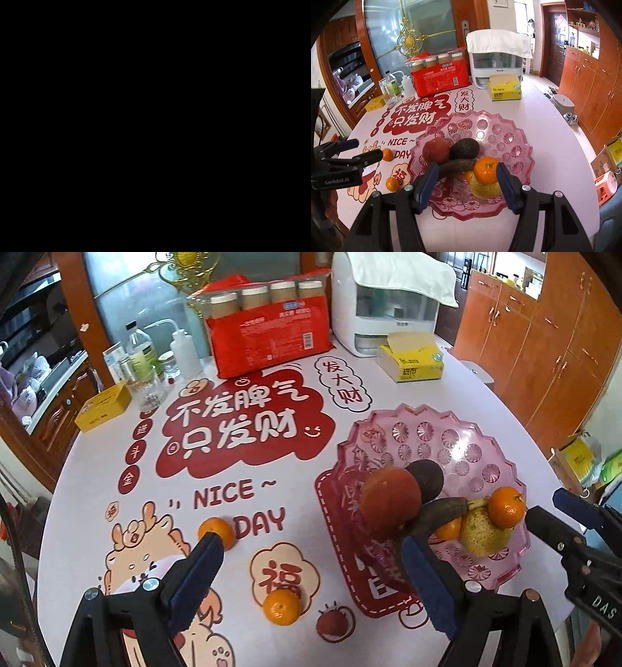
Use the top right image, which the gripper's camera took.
The red apple at (436, 150) and the yellow pear at (485, 190): which is further from the camera?
The red apple
Looking at the picture, what's the actual width of the red apple at (436, 150)? I need it in inches.
2.6 inches
Distance from the dark avocado at (464, 148) to the blackened banana at (458, 166)? I need it in inches.
2.2 inches
